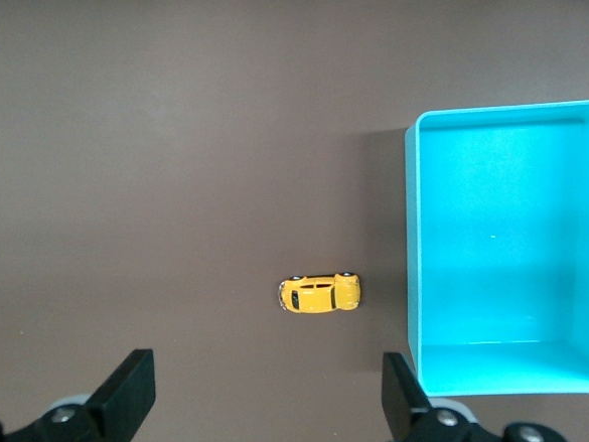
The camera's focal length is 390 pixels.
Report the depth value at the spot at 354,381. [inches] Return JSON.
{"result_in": 21.9}

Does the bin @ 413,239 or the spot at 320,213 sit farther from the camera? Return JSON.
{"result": "spot at 320,213"}

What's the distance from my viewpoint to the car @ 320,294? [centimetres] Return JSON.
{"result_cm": 50.2}

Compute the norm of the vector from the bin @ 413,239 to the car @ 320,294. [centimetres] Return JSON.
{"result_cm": 13.8}

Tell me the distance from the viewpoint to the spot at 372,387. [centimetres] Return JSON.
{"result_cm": 55.7}

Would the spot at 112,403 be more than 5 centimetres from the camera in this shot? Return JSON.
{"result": true}

